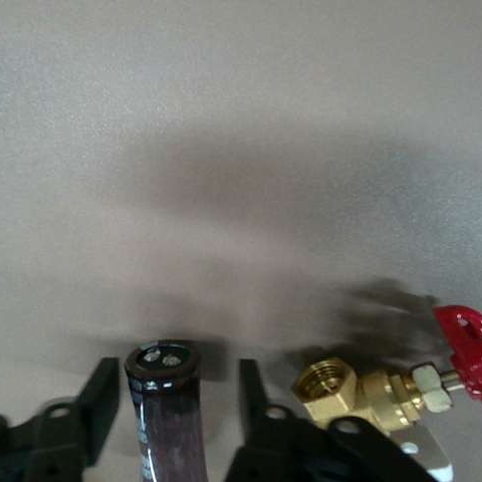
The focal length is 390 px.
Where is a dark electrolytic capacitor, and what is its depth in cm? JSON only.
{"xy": [162, 369], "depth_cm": 14.6}
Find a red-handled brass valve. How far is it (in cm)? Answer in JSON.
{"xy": [478, 358], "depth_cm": 11.9}
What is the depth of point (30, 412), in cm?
18.0
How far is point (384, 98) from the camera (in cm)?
14.3
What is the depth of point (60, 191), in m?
0.16
